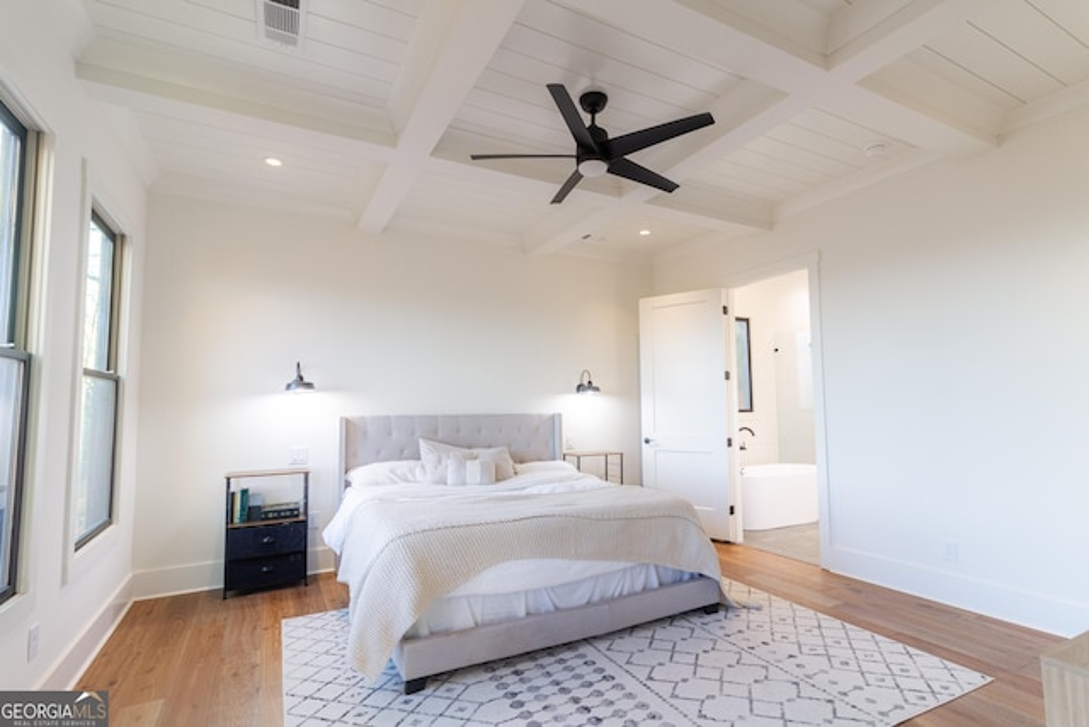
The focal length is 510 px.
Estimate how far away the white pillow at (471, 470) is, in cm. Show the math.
Opposite edges: (445, 470), (496, 470)
Actual size: about 38.7 cm
Apparent size = 496 - 445 = 51 px
Depth = focal length * actual size / apparent size = 510 * 38.7 / 51 = 387.0 cm
